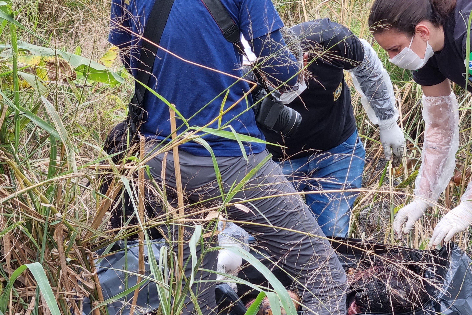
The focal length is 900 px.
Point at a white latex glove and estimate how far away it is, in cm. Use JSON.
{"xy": [454, 223], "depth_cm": 235.0}
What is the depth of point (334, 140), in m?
2.728
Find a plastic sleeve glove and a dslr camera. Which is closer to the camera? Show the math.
Plastic sleeve glove: at (432, 158), depth ≈ 267.3 cm
Dslr camera: at (275, 112), depth ≈ 216.0 cm
Comparison: 216.0 < 267.3
Closer to the camera: dslr camera
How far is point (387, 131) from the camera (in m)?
2.853
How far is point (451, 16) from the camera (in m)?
2.413
